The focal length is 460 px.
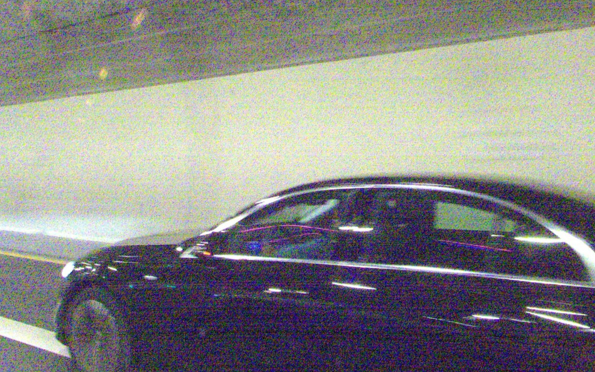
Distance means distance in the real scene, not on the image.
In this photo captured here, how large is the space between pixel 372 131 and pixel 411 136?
59 centimetres

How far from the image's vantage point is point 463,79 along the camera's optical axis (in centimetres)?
610

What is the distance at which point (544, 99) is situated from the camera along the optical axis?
18.9 ft

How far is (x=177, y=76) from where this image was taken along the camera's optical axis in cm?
826

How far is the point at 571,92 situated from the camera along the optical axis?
18.4ft

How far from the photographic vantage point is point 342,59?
22.1ft

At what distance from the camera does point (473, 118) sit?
6158 millimetres

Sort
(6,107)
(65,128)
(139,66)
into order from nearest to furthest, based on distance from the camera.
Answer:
1. (139,66)
2. (65,128)
3. (6,107)

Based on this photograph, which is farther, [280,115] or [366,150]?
[280,115]

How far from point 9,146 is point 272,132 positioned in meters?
7.76

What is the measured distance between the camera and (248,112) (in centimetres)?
777

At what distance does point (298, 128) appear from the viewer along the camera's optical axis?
741 cm

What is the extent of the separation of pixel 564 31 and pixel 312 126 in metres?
3.46

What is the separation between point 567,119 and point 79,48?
27.8 ft

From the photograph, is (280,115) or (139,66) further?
(139,66)

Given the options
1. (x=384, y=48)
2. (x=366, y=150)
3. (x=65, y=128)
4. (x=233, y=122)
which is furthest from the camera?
(x=65, y=128)

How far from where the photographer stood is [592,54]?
17.7ft

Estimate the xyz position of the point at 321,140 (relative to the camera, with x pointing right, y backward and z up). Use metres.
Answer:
(0.37, -7.24, 0.68)

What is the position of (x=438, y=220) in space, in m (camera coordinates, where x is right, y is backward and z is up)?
(0.76, -2.55, -0.18)

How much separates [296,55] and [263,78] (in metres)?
0.74

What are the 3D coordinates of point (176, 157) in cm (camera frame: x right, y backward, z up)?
(-230, -869, 52)

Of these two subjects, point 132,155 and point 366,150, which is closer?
point 366,150

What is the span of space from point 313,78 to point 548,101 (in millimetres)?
3150
